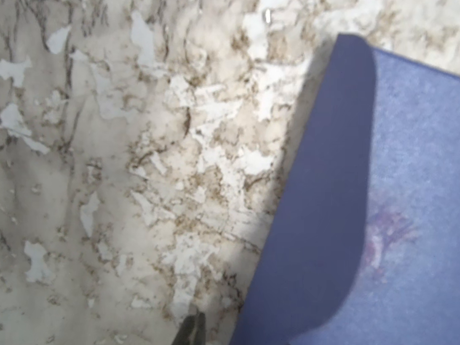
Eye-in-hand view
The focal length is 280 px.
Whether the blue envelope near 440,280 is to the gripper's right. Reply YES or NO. YES
